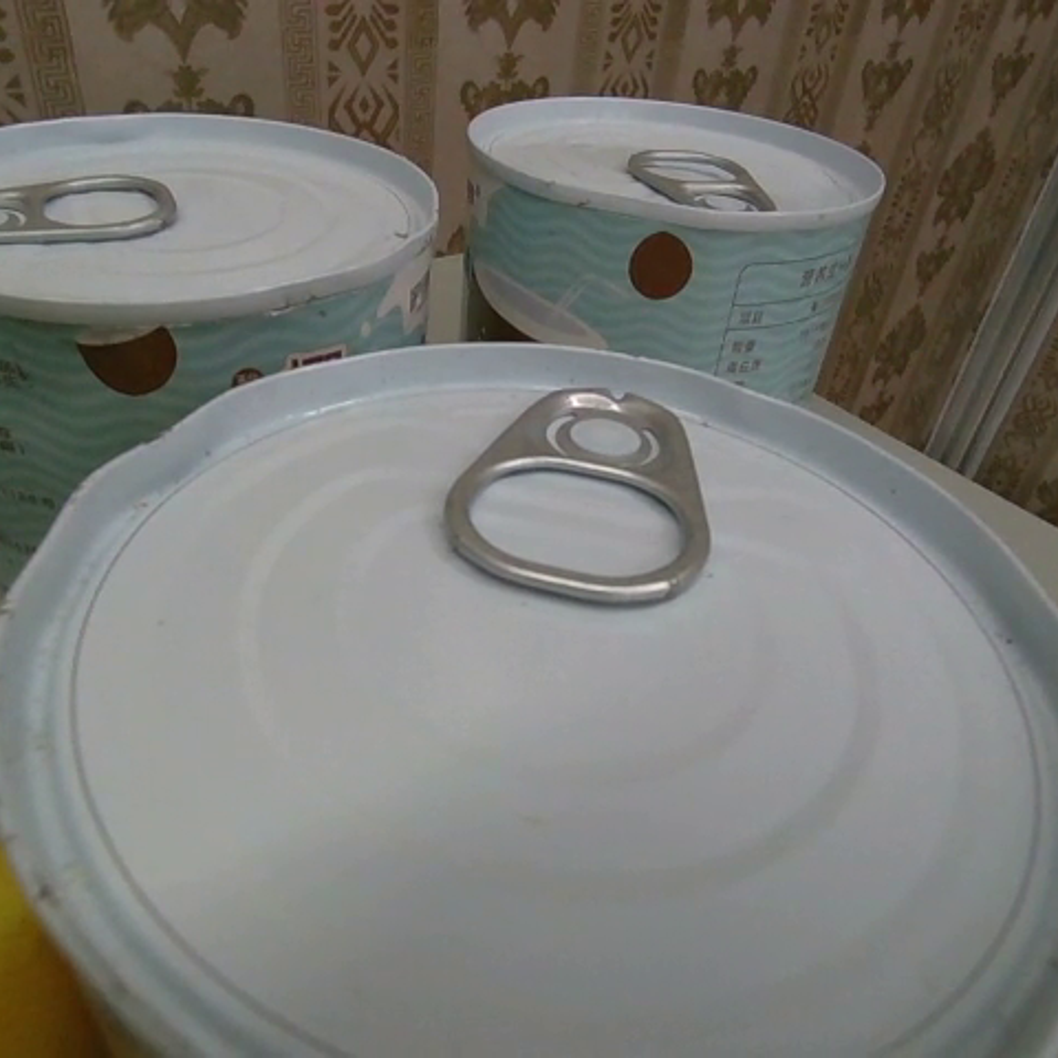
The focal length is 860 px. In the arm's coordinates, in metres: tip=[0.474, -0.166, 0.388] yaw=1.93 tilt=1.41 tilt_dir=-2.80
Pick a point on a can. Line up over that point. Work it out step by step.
Can: at (98, 274)
Where the gripper would land: (506, 844)
Error right in the image ≈ -0.050 m
Error up in the image ≈ 0.041 m
Image right, in the arm's axes = (cos(yaw), sin(yaw)) = (cos(1.93), sin(1.93)) = (-0.352, 0.936)
Image up, in the arm's axes = (-sin(yaw), cos(yaw)) = (-0.936, -0.352)
Move = error right · image right + error up · image up = -0.050 · (-0.352, 0.936) + 0.041 · (-0.936, -0.352) = (-0.021, -0.061) m
Target = tip + move = (0.474, -0.166) + (-0.021, -0.061) = (0.453, -0.227) m
Distance to move = √((-0.021)² + (-0.061)²) = 0.065 m
Lined up already (within 0.02 m)? 0.065 ≥ 0.02, so no
